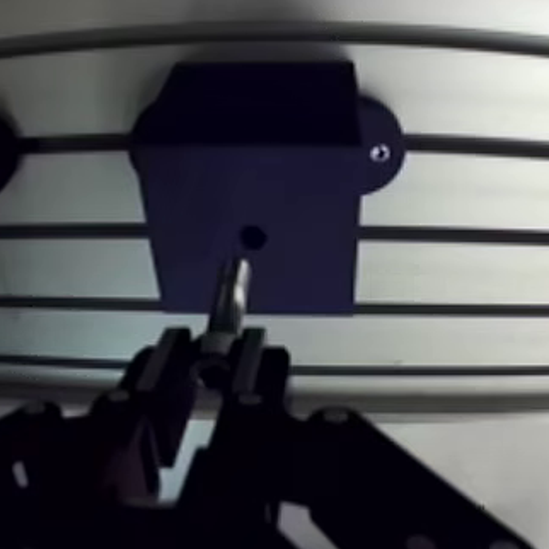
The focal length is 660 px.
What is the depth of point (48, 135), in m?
0.273
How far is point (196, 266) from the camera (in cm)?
23.4
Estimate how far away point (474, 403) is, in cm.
39.5
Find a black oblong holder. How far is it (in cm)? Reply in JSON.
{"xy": [265, 147], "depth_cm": 20.3}
